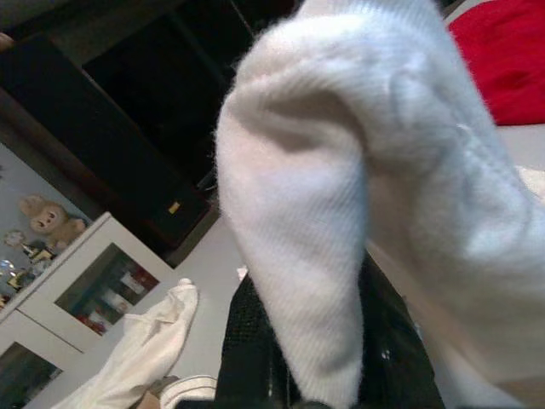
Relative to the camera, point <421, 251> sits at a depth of 2.5 inches.
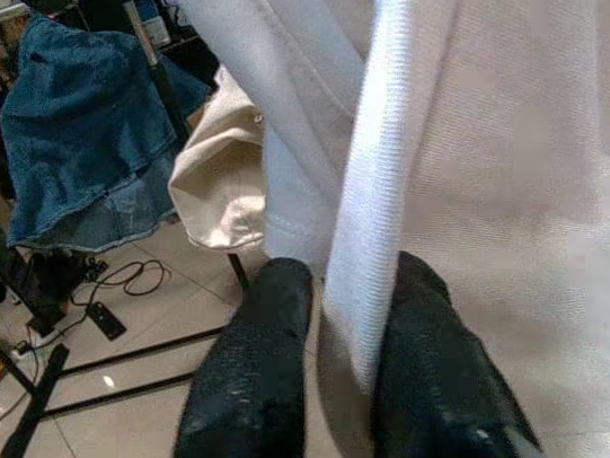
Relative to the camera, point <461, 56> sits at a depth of 3.9 inches.
